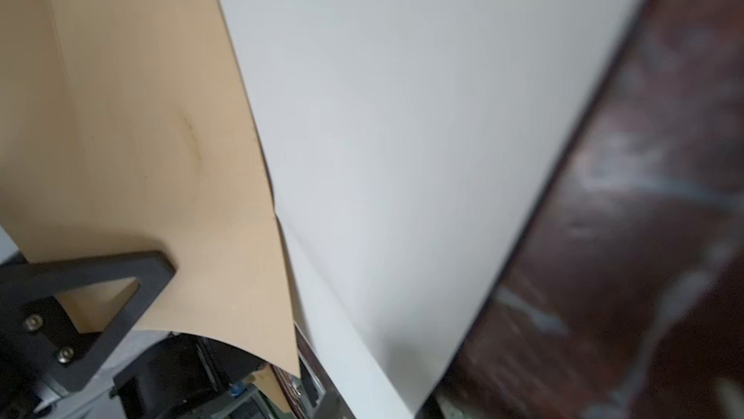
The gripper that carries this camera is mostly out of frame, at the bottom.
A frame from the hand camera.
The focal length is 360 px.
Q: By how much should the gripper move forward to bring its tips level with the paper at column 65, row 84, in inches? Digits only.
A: 3.6
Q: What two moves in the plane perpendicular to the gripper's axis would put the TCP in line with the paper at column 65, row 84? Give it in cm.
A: 13.1 left; 6.0 up
